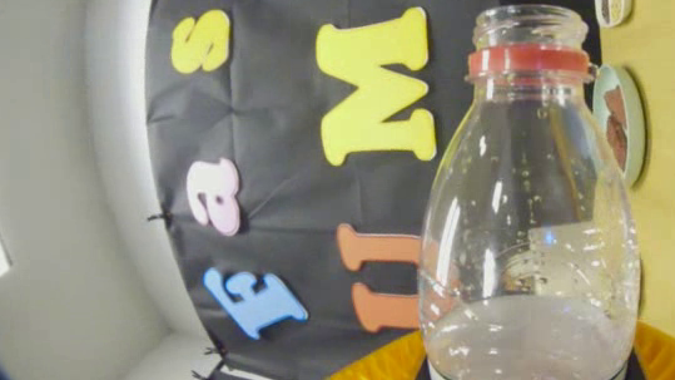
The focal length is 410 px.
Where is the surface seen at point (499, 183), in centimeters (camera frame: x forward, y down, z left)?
(8.6, -0.1, -3.6)

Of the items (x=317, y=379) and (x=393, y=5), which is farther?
(x=317, y=379)

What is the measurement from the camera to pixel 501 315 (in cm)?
8.6

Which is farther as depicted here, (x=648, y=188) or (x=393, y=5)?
(x=393, y=5)

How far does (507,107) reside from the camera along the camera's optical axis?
87 mm

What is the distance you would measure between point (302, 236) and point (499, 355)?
97.9 cm

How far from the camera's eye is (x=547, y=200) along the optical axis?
0.266 ft

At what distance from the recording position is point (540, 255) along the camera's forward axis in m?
0.08

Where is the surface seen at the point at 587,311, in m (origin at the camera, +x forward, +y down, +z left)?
(0.078, 0.034, -0.055)

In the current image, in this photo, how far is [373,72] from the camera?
84.7 centimetres

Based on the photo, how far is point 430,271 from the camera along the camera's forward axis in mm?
101

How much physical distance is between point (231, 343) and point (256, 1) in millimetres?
1202

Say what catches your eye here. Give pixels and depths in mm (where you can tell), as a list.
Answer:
- small round dish [621, 121]
- bottle [529, 261]: 82 mm

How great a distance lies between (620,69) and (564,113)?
536 mm

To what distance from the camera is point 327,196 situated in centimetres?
98.3

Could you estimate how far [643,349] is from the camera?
0.09 meters

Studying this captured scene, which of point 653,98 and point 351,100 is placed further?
point 351,100

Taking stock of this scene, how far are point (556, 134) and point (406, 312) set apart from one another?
3.128ft
